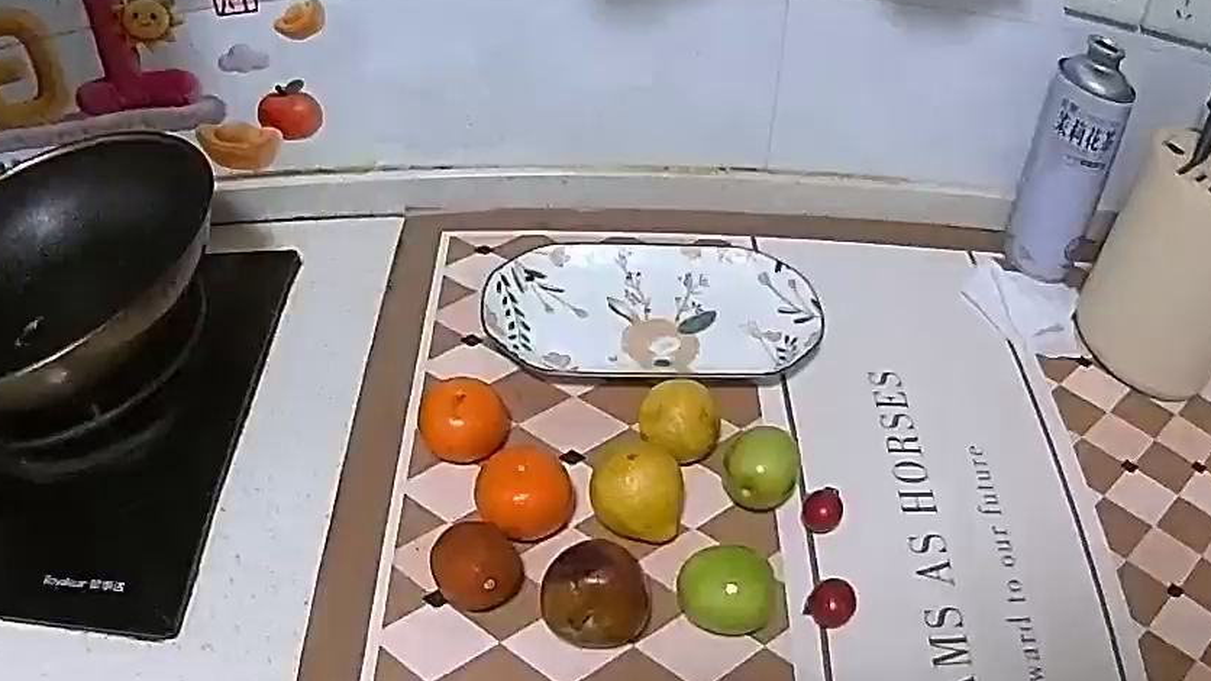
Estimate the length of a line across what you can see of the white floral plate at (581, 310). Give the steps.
True size ≈ 28.0 cm
Edge pixels: (481, 310), (819, 310)
Apparent size = 819 - 481 = 338 px
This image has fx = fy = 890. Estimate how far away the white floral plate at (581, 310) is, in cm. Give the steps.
Depth = focal length * true size / apparent size = 890 * 28.0 / 338 = 73.7 cm
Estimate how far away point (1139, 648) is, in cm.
50.1
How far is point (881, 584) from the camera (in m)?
0.56
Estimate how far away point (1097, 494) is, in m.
0.59
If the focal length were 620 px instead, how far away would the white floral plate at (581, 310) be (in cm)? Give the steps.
Depth = focal length * true size / apparent size = 620 * 28.0 / 338 = 51.4 cm
